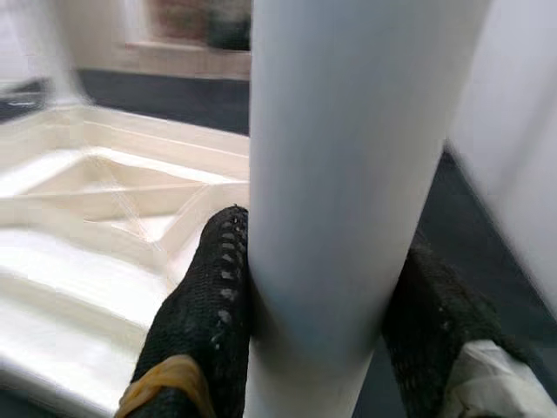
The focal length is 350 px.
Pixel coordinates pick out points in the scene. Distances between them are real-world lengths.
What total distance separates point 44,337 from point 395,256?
0.821ft

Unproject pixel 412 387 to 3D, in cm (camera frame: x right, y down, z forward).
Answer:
(2.5, 3.5, 6.6)

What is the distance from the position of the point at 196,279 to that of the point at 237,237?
0.59 inches

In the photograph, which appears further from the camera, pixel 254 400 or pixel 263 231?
pixel 254 400

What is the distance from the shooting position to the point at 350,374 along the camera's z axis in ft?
0.26

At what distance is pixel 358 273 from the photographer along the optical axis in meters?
0.06

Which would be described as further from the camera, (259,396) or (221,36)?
(221,36)

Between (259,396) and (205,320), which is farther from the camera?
(259,396)

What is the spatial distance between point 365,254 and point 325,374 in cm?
3.3

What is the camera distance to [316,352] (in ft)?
0.23

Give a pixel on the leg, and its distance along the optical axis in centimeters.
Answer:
(347,175), 5.4 centimeters

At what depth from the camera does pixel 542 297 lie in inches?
11.83

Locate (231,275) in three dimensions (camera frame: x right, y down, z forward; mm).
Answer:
(-9, 13, 66)

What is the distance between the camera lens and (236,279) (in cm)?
6.6

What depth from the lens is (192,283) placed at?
0.06 m

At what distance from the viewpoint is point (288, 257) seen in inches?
2.42

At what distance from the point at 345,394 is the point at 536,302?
29.5 cm

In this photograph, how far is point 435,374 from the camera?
60mm
